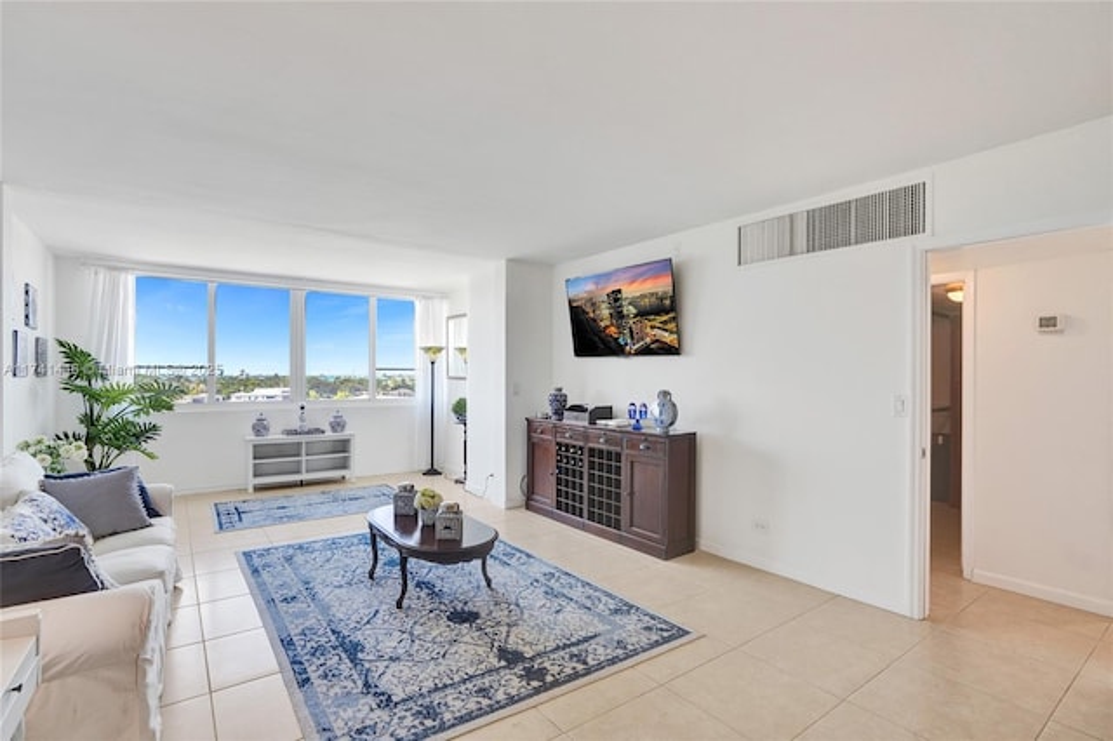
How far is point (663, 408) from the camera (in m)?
4.227
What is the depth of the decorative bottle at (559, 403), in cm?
530.5
